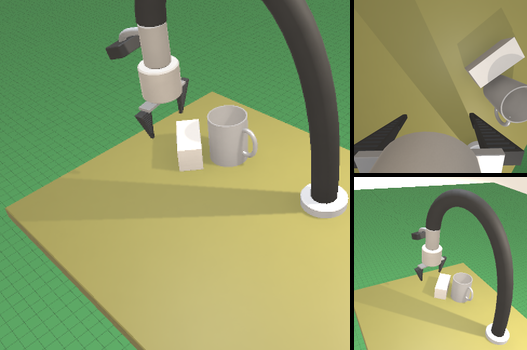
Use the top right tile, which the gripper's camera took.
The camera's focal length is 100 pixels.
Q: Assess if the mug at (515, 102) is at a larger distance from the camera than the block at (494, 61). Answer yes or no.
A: Yes
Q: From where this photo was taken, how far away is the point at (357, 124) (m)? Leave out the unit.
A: 0.372
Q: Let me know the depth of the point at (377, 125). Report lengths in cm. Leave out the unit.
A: 37.0
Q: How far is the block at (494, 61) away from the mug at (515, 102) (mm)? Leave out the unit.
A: 136
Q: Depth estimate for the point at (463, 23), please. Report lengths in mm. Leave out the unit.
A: 260
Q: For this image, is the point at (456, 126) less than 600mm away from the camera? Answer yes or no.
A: Yes
